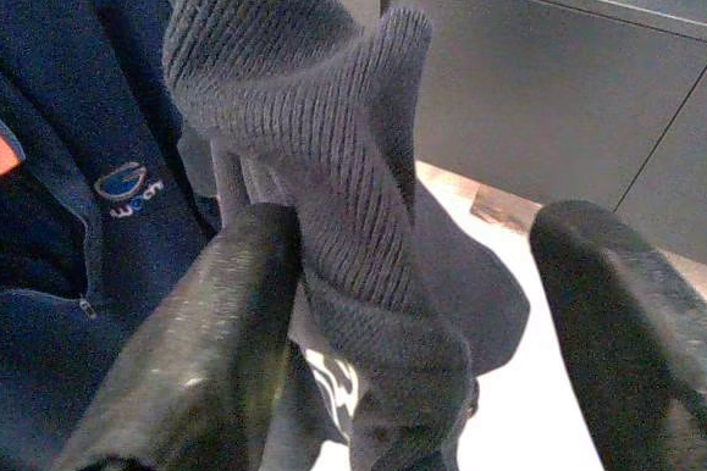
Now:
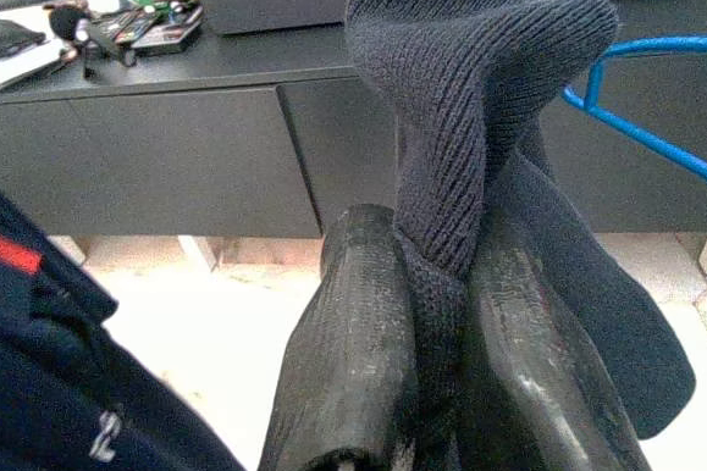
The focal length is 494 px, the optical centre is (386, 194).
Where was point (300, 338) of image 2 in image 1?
on the gripper
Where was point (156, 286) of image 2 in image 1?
hidden
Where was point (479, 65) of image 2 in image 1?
moved
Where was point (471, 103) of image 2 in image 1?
moved
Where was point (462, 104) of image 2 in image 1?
moved
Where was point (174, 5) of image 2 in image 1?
out of view
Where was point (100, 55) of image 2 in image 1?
out of view
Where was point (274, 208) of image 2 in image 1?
hidden
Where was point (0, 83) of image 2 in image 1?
out of view
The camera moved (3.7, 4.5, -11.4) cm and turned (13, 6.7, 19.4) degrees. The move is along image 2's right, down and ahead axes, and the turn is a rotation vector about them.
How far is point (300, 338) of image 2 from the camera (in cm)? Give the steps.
In image 1: it moves with the camera, so can't triangulate
Estimated depth ≈ 6.2 cm
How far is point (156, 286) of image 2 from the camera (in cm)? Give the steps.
In image 1: hidden, so can't triangulate
Estimated depth ≈ 122.9 cm
